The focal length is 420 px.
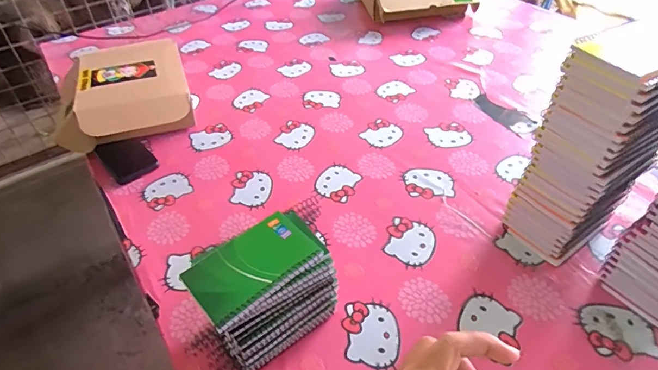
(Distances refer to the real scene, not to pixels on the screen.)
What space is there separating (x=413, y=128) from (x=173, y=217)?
0.47 m

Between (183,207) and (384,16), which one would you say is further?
(384,16)

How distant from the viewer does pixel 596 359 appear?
50.9 centimetres

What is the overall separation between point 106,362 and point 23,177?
0.66 meters

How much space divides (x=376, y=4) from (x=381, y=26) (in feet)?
0.19

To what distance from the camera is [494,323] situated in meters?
0.54

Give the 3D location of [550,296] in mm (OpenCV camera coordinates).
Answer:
(290, 146, 566)

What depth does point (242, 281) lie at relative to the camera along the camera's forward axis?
432mm

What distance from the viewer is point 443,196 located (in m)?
0.70

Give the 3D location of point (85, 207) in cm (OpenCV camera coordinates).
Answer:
(-85.5, 7.8, 146.6)

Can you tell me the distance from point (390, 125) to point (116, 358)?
4.027 feet

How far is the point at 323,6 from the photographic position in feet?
4.07

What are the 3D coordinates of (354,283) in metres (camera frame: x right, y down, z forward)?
(0.035, 0.138, 0.597)

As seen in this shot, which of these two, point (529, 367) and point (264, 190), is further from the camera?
point (264, 190)

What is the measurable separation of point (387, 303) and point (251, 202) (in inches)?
10.83

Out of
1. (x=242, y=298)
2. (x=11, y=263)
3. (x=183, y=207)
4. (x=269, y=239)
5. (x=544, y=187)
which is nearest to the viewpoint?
(x=242, y=298)

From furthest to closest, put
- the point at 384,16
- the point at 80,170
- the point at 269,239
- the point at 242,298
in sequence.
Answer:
1. the point at 80,170
2. the point at 384,16
3. the point at 269,239
4. the point at 242,298

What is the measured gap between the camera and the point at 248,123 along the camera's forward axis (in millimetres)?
860

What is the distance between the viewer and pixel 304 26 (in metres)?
1.16

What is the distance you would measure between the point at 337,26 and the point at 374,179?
1.999 ft

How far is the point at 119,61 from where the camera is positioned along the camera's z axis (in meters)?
0.89

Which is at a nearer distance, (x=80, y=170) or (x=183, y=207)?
(x=183, y=207)

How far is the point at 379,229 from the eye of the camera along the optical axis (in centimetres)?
65.0
